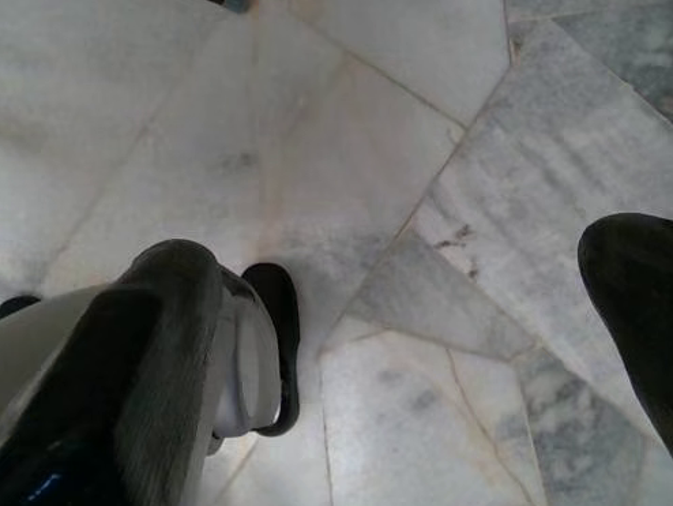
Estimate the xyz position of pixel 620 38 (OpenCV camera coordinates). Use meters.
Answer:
(0.324, -0.244, 0.616)

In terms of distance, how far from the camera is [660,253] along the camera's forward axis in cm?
7.9

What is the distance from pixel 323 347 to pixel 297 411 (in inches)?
3.08

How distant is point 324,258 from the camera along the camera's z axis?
623 millimetres

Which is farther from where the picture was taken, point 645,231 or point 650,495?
point 650,495

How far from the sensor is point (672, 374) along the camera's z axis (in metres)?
0.075

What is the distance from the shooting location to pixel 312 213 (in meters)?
0.622

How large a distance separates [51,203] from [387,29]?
0.433m

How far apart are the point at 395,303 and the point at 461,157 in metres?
0.181

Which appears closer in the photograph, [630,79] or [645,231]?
[645,231]

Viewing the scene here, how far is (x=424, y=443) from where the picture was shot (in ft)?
2.034

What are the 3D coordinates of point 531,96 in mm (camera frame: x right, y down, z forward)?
(222, -178, 617)

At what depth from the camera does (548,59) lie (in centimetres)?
61.8

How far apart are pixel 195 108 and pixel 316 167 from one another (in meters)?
0.153

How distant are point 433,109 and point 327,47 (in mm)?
140

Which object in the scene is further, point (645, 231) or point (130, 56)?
point (130, 56)

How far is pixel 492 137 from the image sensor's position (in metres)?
0.618

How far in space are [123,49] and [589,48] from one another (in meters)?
0.531

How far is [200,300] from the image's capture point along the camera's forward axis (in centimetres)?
8.7

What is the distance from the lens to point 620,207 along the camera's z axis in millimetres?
613

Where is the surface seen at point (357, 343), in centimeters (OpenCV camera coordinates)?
(2.4, 10.2, 62.2)
